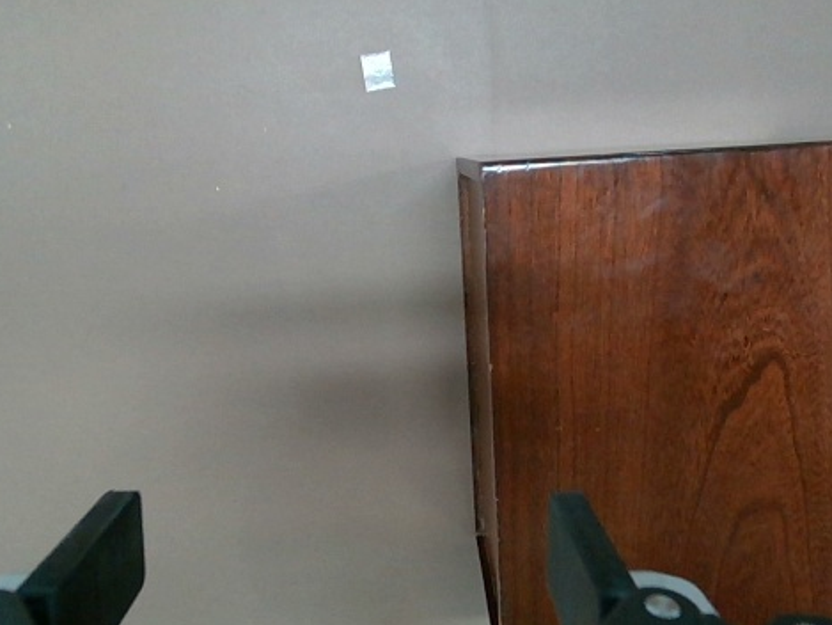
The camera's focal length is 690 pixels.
(1) Work out how far left or right the box near (722, 391) is from the claw. (in inches) Use a full sentence.
Solution: Lining my fingers up with the box near (722, 391) takes a sideways move of 7.6 inches right.
(2) if the hand moves 19 inches straight ahead, does it still fall short of the box near (722, 391)
Solution: no
